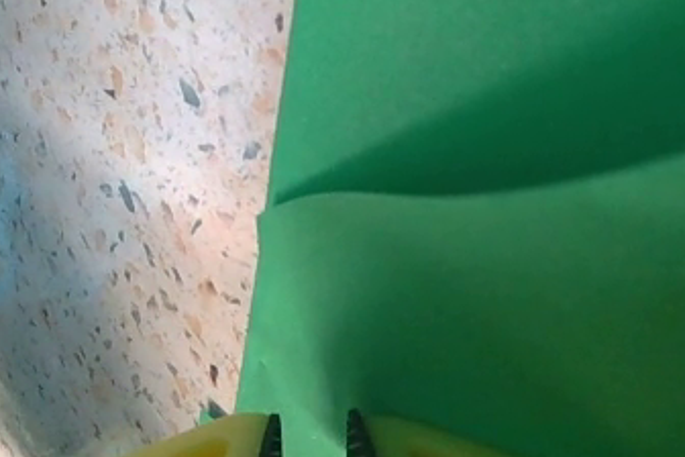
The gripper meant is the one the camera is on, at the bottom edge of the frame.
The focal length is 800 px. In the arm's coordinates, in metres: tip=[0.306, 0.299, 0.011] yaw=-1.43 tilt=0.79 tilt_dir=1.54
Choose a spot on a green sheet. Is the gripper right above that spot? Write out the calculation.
Green sheet: at (608, 219)
Spot straight below the gripper: (331, 441)
Error right in the image: about 0.031 m
Error up in the image: about 0.038 m
Image right, in the arm's axes = (cos(yaw), sin(yaw)) = (cos(-1.43), sin(-1.43)) = (0.140, -0.990)
Image up, in the arm's axes = (-sin(yaw), cos(yaw)) = (0.990, 0.140)
Move = error right * image right + error up * image up = 0.031 * (0.140, -0.990) + 0.038 * (0.990, 0.140) = (0.042, -0.025) m
Goal = tip + move = (0.306, 0.299) + (0.042, -0.025) = (0.348, 0.274) m
Distance to move = sqrt(0.042^2 + (-0.025)^2) = 0.049 m
Lined up (within 0.02 m)? 0.049 >= 0.02, so no
